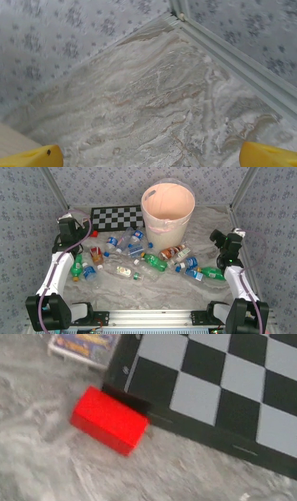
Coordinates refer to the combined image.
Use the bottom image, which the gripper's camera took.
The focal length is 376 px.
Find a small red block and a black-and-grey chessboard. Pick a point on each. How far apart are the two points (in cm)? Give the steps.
Small red block: at (108, 419), depth ≈ 31.2 cm
Black-and-grey chessboard: at (278, 383), depth ≈ 35.2 cm
Gap in the image plane ≈ 16.3 cm
Depth gap = 35.2 - 31.2 = 4.0 cm
Distance = √(gap in the image plane² + depth gap²) = √(16.3² + 4.0²) = 16.8 cm
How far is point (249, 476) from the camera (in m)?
0.343
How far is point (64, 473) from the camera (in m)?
0.312
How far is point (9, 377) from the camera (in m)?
0.345
